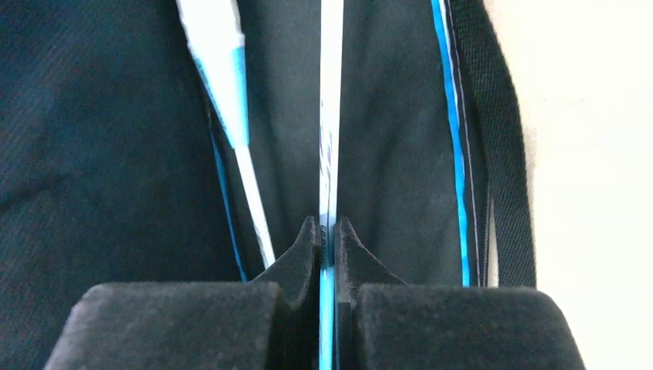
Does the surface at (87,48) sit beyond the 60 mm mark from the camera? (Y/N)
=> Y
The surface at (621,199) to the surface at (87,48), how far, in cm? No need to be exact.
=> Straight line: 22 cm.
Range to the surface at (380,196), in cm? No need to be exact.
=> Estimated at 18 cm.
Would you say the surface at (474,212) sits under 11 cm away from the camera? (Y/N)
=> N
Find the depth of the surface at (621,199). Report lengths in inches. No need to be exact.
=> Depth: 6 in.
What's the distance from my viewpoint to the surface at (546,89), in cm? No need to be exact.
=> Roughly 15 cm.
